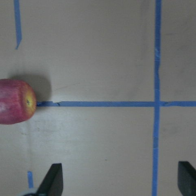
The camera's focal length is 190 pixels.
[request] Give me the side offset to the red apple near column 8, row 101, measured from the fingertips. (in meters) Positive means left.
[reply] 0.158
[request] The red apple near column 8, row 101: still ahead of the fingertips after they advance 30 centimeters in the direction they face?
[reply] Nope
